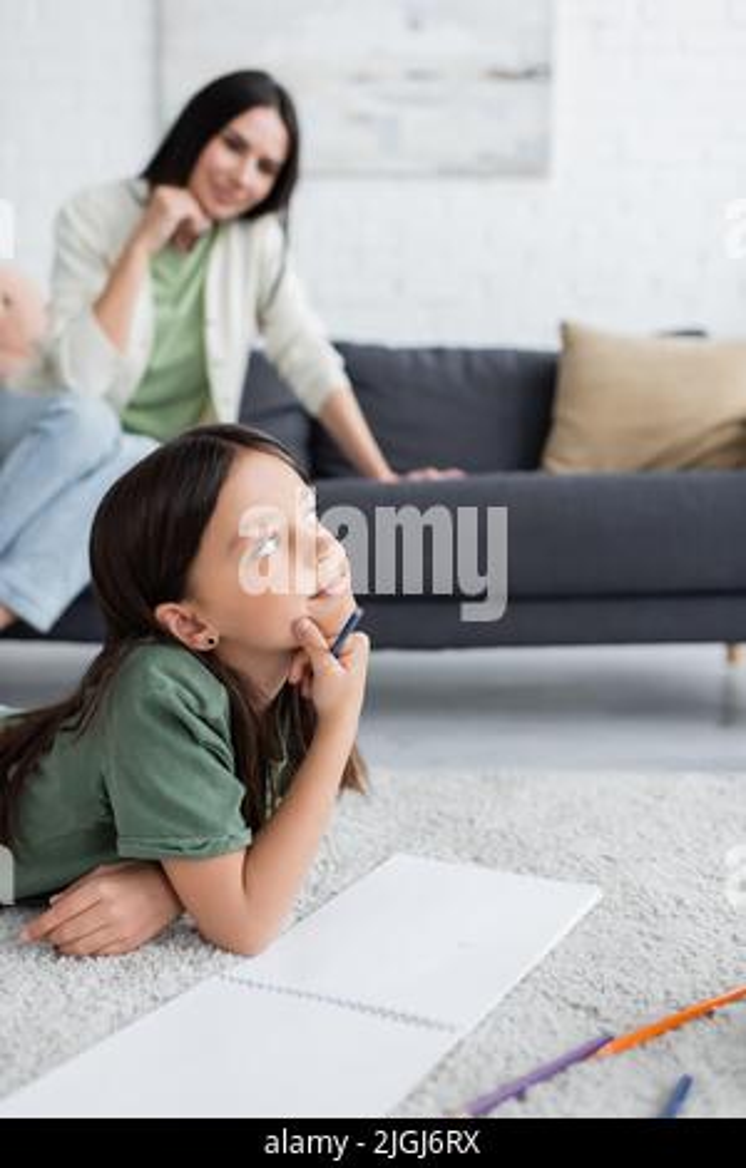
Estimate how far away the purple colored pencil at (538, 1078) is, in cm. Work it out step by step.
Opposite edges: (466, 1114), (612, 1038)
Real span across the line of sight ≈ 10.6 cm
Span in the image = √((612 − 466)² + (1114 − 1038)²) = 165 px
Focal length ≈ 1360 px
Depth = focal length × real span ÷ span in the image = 1360 × 10.6 ÷ 165 = 87.4 cm
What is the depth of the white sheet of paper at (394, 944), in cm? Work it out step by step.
Opposite edges: (234, 974), (597, 892)
Real span across the line of sight ≈ 30.9 cm
Span in the image = √((597 − 234)² + (974 − 892)²) = 372 px
Depth = focal length × real span ÷ span in the image = 1360 × 30.9 ÷ 372 = 113.0 cm
